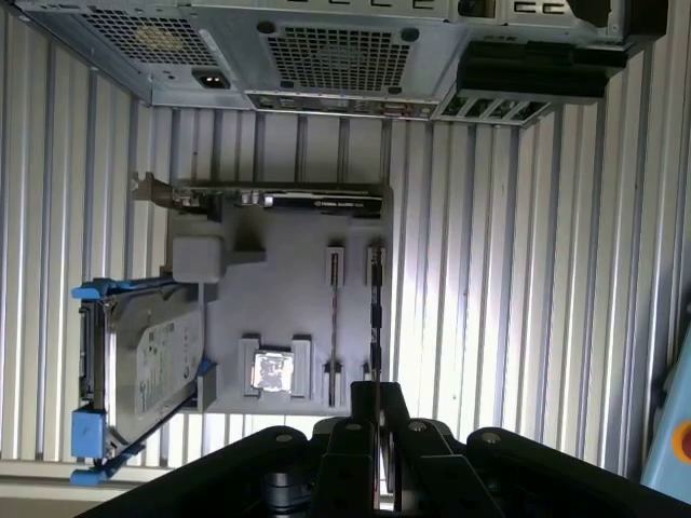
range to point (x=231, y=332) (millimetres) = 392
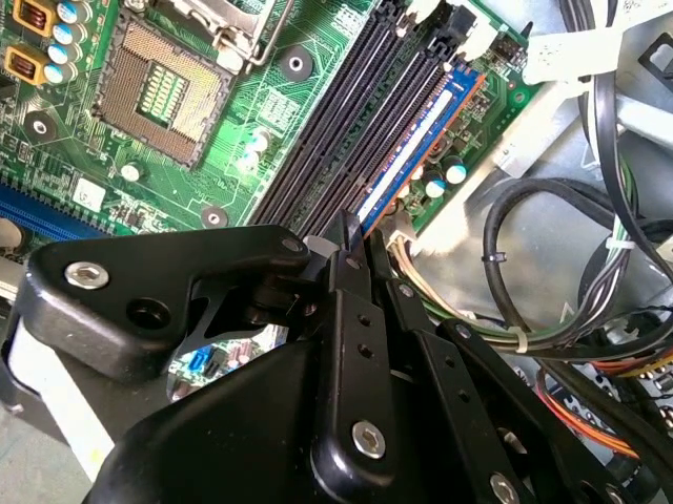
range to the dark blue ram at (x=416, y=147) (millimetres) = 151
